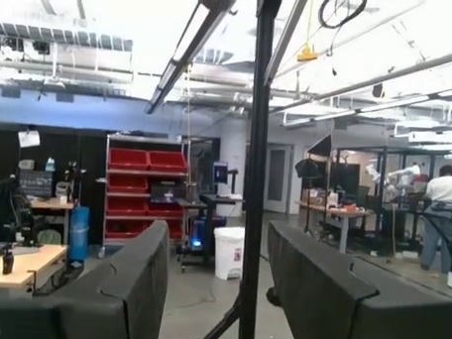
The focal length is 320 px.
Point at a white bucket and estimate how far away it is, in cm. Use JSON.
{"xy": [230, 234], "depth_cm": 411.9}
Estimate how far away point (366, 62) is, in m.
4.328
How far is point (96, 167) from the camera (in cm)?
487.3
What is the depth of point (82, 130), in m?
4.922
